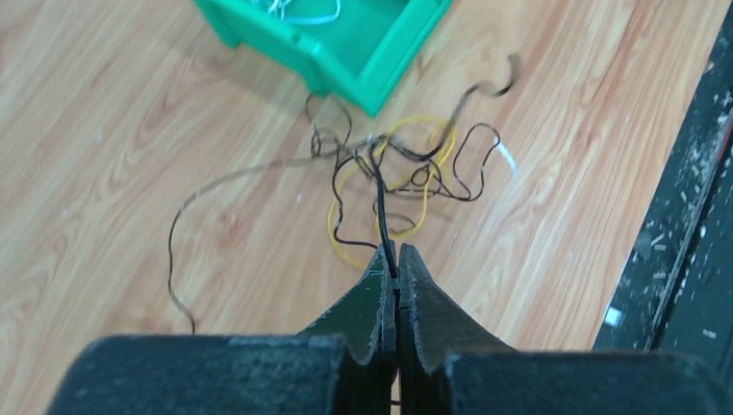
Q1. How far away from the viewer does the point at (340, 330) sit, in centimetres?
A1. 8.0 centimetres

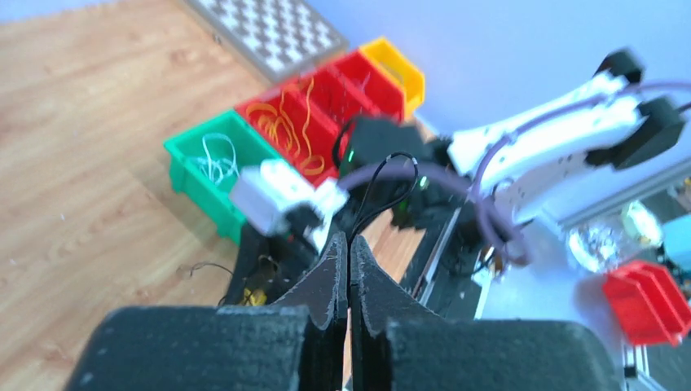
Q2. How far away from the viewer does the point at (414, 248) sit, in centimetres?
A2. 66.2 centimetres

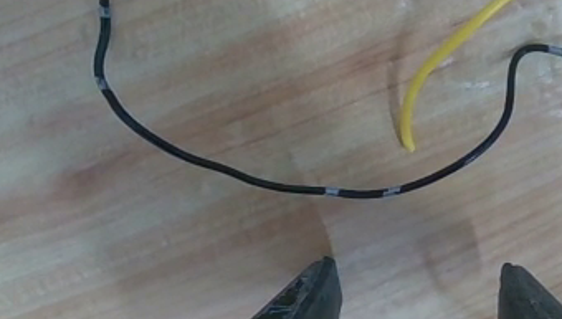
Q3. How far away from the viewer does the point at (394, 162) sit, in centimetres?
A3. 14.0 centimetres

